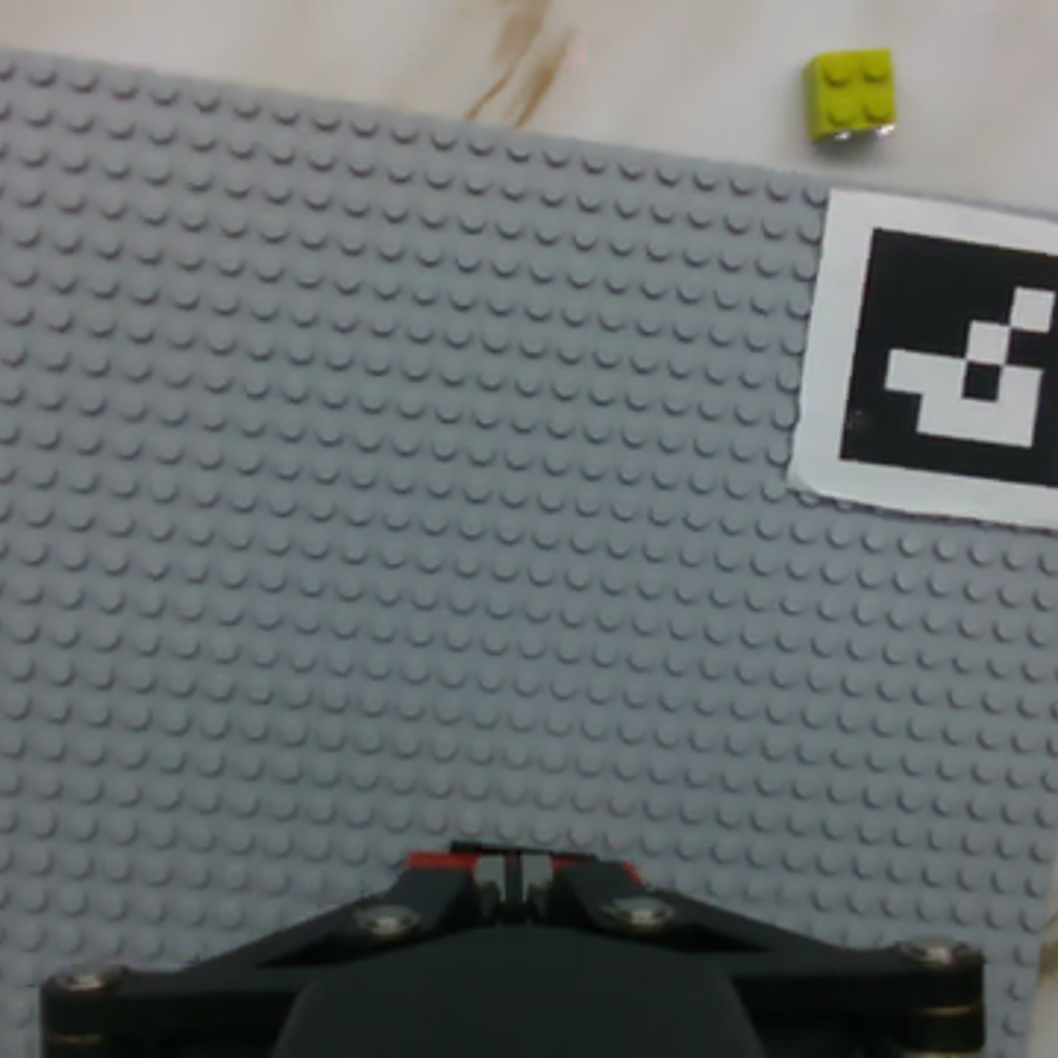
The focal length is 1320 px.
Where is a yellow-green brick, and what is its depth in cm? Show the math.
Pixel: (844, 74)
Opposite edges: (808, 97), (893, 90)
Apparent size = √((893 - 808)² + (97 - 90)²) = 85 px
Actual size ≈ 1.8 cm
Distance = focal length · actual size / apparent size = 1320 · 1.8 / 85 = 28.0 cm
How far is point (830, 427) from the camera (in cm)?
28.4
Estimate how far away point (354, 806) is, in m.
0.278
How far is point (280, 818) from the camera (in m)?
0.278
